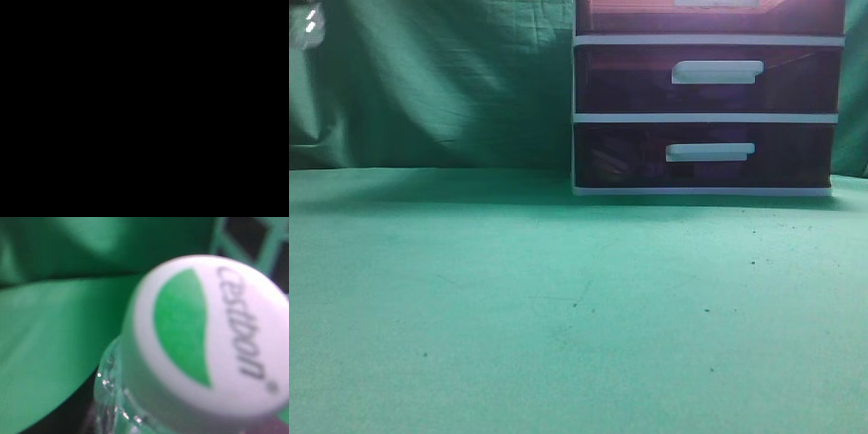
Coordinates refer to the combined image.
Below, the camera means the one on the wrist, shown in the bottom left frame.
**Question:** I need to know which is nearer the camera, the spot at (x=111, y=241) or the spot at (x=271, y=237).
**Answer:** the spot at (x=271, y=237)

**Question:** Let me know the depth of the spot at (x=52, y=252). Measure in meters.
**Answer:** 0.538 meters

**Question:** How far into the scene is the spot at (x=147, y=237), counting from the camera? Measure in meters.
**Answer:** 0.546 meters

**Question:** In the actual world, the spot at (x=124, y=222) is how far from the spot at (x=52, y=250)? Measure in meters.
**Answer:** 0.152 meters

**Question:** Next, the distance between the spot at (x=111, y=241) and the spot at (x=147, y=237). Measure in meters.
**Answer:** 0.072 meters

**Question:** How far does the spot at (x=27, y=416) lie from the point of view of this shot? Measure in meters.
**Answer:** 0.383 meters

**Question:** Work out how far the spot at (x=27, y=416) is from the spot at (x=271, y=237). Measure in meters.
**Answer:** 0.409 meters

